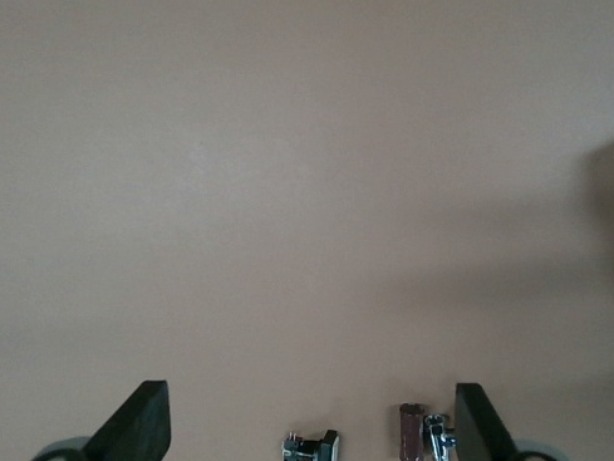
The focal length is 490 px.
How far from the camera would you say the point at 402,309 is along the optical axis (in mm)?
562

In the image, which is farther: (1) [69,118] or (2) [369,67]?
(1) [69,118]

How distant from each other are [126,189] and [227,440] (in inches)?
12.75

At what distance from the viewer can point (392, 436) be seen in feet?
1.884

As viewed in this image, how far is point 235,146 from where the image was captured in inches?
22.31

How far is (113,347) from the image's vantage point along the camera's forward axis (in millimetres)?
602

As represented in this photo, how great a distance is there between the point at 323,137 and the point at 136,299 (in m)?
0.293

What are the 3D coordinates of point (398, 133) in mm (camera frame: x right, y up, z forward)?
(105, 110, 546)

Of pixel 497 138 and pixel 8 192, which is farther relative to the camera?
pixel 8 192

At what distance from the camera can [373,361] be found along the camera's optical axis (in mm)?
570

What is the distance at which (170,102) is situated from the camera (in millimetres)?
570

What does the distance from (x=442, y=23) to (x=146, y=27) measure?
1.105ft

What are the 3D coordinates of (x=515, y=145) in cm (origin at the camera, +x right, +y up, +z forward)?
(23.6, 9.7, 53.3)

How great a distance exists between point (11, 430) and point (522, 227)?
0.662 m

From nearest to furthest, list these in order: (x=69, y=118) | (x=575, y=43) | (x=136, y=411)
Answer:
(x=136, y=411), (x=575, y=43), (x=69, y=118)

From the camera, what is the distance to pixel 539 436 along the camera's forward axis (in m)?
0.555

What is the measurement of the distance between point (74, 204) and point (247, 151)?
21.6cm

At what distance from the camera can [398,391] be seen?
56.9 centimetres

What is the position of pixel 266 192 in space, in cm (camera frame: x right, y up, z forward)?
(-4.5, 4.4, 56.7)

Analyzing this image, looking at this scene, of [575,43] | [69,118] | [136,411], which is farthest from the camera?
[69,118]

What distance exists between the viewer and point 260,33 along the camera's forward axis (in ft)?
1.814

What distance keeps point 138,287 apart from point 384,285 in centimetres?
29.1

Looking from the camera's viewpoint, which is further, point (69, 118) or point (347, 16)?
point (69, 118)
